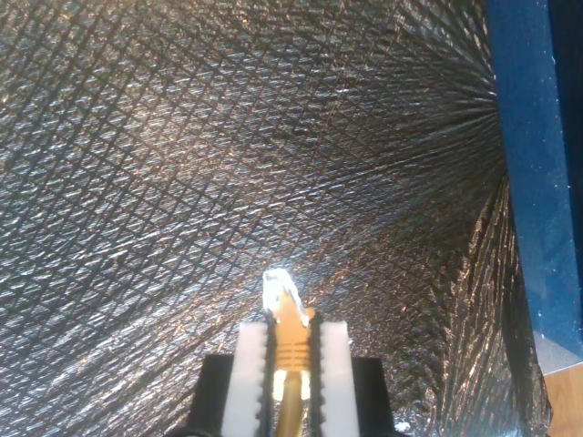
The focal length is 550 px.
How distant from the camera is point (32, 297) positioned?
293mm

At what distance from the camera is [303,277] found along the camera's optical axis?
13.12 inches

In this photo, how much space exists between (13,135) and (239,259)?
13.3 centimetres

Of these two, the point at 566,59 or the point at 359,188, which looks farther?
the point at 566,59

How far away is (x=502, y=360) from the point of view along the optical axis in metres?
0.370

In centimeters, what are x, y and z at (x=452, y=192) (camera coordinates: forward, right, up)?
(35.2, 9.8, 1.6)

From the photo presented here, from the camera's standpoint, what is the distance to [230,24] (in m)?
0.303

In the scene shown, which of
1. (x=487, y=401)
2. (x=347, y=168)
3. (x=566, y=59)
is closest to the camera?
(x=347, y=168)

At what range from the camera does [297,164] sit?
0.324 m

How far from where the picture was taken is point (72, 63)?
284 millimetres

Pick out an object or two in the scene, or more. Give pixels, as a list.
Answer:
- cable (289, 332)

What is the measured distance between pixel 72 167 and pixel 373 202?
171 millimetres

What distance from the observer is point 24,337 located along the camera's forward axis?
0.962ft

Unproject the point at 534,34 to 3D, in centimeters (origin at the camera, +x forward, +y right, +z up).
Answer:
(40.2, 17.0, 13.2)

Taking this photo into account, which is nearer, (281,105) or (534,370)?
(281,105)

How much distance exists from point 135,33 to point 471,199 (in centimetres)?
22.3

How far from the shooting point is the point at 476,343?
0.362 meters

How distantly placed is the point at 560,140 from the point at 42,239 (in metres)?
0.359
